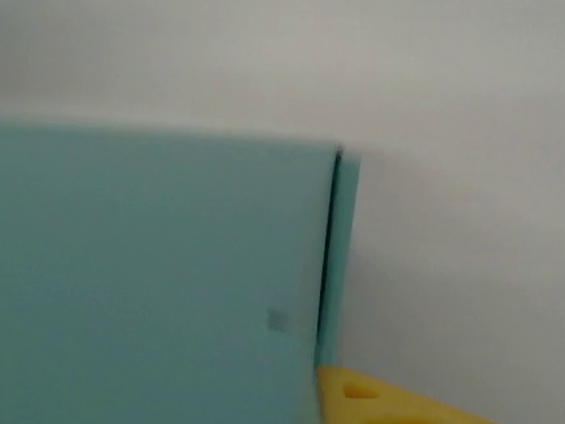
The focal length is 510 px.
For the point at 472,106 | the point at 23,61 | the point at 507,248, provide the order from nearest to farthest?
the point at 507,248, the point at 472,106, the point at 23,61

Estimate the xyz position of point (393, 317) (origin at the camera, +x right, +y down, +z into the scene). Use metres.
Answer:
(0.036, 0.034, 0.164)

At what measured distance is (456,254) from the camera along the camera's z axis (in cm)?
17.4

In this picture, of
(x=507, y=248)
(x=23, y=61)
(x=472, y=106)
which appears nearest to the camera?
(x=507, y=248)

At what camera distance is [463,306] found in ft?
0.539

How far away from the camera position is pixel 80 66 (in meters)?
0.238

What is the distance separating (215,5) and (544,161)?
0.567 ft

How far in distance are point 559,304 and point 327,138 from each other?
0.103 m

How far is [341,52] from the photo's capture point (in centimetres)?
23.1

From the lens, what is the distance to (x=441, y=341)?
159mm

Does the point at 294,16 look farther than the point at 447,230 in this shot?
Yes

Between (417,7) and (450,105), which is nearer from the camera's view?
(450,105)

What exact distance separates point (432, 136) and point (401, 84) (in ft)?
0.102

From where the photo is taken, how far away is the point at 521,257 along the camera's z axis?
6.77 inches

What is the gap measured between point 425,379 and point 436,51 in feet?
0.483

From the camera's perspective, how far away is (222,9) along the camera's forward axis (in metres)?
0.254

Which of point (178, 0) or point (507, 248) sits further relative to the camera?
point (178, 0)

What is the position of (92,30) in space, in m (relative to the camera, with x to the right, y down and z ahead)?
(-0.094, -0.090, 0.252)

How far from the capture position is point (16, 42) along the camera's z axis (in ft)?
0.825

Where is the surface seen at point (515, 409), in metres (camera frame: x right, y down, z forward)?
(0.068, 0.058, 0.147)

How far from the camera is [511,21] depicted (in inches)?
9.26

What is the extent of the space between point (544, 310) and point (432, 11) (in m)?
0.154

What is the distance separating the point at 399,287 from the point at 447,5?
0.503 feet
